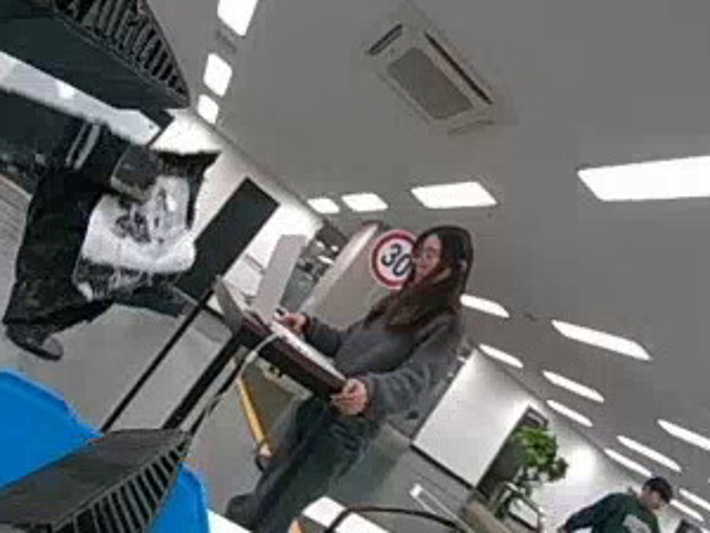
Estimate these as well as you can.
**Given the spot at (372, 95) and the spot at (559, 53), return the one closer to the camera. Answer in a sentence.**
The spot at (559, 53) is closest.

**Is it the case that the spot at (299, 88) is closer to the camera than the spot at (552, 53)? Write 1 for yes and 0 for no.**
0

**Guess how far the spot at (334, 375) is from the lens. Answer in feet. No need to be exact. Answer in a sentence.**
I'd say 4 ft.

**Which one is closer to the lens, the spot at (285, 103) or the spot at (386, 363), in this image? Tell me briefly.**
The spot at (386, 363), it seems.

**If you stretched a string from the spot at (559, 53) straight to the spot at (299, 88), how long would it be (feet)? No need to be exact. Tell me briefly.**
Straight line: 9 ft.

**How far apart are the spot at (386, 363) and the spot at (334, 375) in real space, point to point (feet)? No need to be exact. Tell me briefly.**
Approximately 1 ft.

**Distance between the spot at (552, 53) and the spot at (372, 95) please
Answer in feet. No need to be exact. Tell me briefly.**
~6 ft

